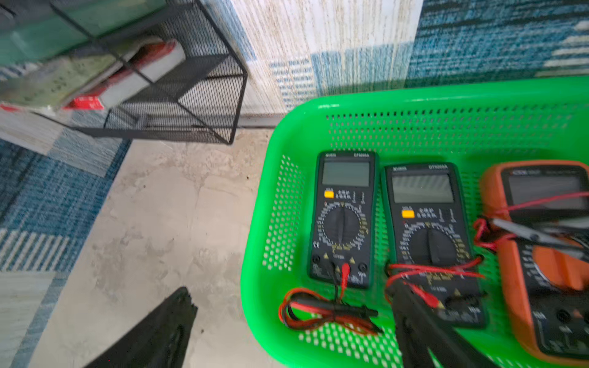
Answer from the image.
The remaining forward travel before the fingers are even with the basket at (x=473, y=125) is 18 centimetres.
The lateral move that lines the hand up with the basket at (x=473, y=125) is 21 centimetres to the right.
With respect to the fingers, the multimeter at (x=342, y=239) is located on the right.
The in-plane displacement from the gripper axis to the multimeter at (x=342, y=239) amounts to 6 centimetres to the right and 9 centimetres down.
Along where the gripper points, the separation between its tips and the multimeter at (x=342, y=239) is 14 centimetres.
